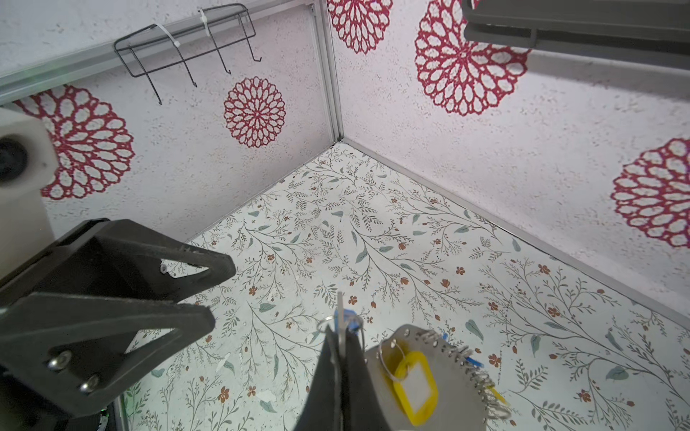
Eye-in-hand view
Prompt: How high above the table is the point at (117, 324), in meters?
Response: About 0.341 m.

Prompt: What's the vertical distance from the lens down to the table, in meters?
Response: About 0.442 m.

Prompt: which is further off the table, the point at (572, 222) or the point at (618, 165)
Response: The point at (618, 165).

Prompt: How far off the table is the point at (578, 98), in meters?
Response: About 0.240 m.

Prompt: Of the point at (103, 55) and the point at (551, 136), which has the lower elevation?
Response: The point at (551, 136).

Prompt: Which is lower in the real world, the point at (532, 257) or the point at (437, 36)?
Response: The point at (532, 257).

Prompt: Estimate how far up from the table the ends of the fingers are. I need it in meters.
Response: About 0.340 m.

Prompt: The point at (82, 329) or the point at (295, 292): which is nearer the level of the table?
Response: The point at (295, 292).

